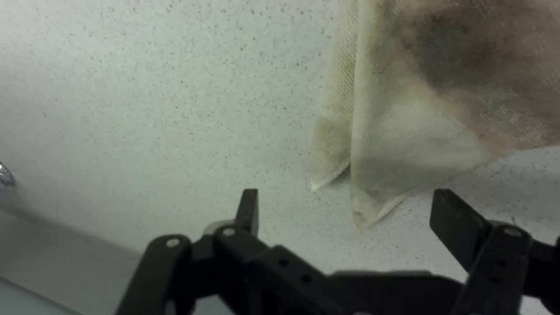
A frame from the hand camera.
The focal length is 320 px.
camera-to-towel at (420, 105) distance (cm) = 21
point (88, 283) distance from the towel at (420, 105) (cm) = 59
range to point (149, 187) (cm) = 40
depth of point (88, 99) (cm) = 34
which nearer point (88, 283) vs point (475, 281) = point (475, 281)
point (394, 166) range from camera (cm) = 25
